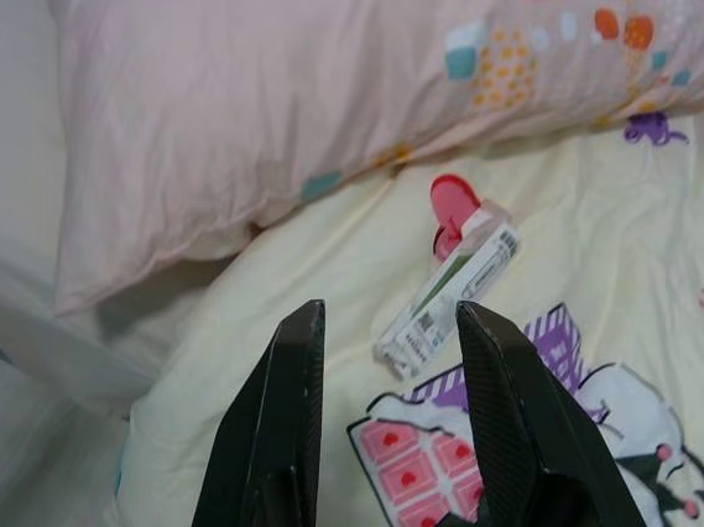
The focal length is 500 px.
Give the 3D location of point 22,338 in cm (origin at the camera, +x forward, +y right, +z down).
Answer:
(42.4, -28.1, 6.4)

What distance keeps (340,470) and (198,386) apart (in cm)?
10.2

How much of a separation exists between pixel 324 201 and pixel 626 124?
0.339 meters

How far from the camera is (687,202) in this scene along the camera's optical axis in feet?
1.520

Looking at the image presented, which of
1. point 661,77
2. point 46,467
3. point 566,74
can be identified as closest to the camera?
point 566,74

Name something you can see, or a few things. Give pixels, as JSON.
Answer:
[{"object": "small white tube", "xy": [449, 295]}]

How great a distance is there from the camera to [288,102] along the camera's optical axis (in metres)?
0.294

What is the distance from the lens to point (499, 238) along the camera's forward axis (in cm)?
35.1

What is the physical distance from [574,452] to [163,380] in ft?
0.938

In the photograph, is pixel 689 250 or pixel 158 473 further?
pixel 689 250

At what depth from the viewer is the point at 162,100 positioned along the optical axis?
273 mm

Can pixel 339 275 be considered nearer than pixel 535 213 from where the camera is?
Yes

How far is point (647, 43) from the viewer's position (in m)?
0.407

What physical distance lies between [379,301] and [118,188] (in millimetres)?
176

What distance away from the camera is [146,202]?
27.0 centimetres

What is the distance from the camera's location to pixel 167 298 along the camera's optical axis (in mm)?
344

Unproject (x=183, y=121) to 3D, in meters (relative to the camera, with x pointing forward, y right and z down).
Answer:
(0.274, -0.093, -0.078)

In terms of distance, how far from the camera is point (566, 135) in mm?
460
